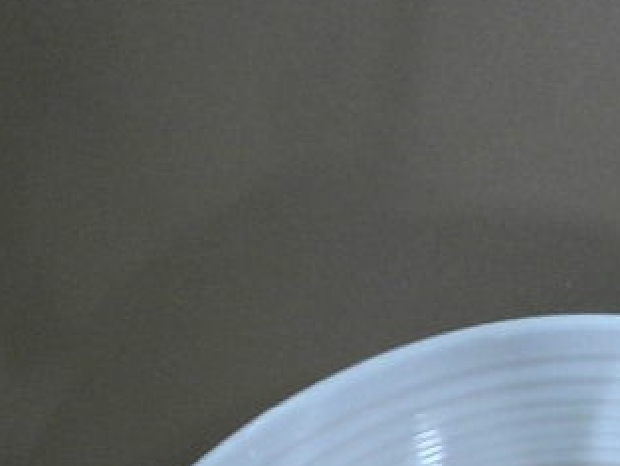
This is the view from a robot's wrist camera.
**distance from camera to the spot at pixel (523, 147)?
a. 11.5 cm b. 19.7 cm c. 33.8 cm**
b

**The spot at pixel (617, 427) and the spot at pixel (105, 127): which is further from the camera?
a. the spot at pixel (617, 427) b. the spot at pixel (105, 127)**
b

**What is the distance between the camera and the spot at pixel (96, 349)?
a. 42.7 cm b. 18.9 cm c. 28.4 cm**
b

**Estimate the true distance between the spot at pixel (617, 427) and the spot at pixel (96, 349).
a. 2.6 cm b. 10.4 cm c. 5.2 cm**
b

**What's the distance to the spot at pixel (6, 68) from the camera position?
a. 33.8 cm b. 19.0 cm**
b

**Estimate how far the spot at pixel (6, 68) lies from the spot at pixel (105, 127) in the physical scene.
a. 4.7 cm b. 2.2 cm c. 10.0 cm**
b

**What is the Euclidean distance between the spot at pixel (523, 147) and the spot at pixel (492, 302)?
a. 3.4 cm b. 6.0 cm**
a

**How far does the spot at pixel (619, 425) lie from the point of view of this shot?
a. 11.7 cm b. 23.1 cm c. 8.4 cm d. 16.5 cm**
d

